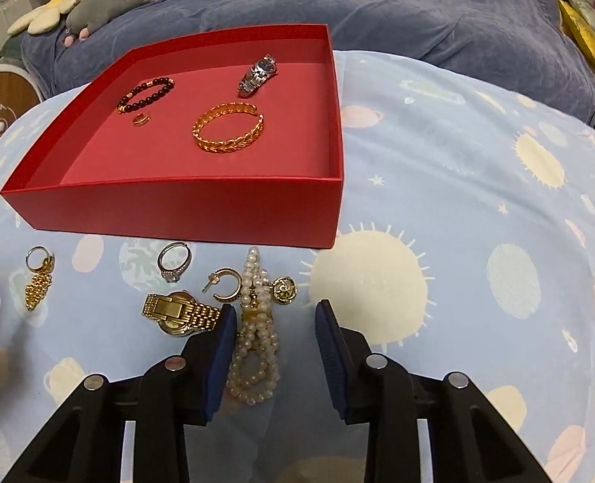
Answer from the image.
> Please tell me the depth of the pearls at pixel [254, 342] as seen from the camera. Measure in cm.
11.5 centimeters
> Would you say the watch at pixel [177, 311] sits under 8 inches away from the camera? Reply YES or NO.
YES
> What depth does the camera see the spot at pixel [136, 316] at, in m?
0.127 meters
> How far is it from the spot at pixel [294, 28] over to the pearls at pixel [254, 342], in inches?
11.5 inches
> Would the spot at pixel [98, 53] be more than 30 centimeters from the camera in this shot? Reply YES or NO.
YES
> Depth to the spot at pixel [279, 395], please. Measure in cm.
10.8 centimeters
